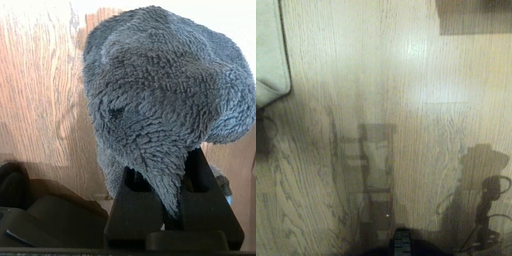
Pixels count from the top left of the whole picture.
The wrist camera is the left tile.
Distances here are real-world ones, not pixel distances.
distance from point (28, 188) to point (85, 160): 0.17 m.
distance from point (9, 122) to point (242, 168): 0.52 m.
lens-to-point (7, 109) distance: 0.49 m.
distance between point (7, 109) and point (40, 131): 0.08 m.
